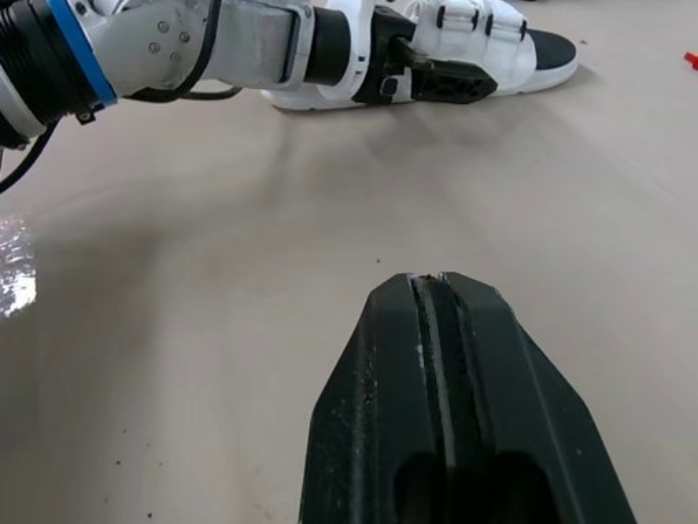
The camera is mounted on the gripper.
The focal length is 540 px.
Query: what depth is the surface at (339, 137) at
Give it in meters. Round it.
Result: 0.39
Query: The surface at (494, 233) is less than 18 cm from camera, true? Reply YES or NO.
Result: NO
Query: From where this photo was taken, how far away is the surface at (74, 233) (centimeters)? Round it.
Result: 34
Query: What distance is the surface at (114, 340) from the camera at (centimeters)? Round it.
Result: 27
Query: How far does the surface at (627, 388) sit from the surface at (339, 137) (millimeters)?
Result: 253
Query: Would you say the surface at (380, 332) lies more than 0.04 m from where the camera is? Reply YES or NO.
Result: YES
